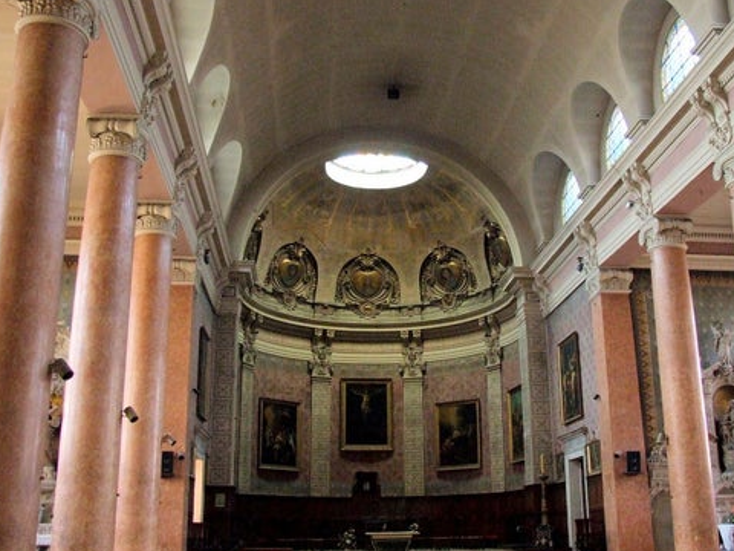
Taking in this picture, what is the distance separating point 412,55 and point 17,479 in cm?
1824

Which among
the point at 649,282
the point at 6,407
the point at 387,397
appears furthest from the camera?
the point at 387,397

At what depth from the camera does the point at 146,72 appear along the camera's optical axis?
46.2 ft

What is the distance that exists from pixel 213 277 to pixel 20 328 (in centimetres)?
1639

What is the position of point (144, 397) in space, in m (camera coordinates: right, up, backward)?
(-4.14, -2.26, -16.16)

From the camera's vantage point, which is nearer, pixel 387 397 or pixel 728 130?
pixel 728 130

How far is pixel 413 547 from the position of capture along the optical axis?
96.9ft

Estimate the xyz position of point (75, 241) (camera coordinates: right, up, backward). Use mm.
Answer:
(-7592, 900, -22678)

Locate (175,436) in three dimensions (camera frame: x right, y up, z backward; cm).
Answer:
(-437, -368, -1978)

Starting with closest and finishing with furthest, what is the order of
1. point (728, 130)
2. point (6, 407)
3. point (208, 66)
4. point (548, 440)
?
point (6, 407) → point (728, 130) → point (208, 66) → point (548, 440)

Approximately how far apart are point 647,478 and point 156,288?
12741 mm

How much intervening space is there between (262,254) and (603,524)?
15.4 m

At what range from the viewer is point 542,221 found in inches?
1069

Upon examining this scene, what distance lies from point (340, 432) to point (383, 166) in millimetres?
10584

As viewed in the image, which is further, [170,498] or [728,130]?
[170,498]

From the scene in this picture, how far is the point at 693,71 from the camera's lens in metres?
15.6

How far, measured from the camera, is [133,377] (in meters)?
16.2

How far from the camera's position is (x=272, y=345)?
105 feet

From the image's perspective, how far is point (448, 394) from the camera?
32964 millimetres

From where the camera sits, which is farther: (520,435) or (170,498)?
(520,435)

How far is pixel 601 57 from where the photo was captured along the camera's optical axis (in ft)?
65.5

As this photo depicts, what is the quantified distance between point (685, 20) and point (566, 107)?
260 inches

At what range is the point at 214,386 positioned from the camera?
85.2ft
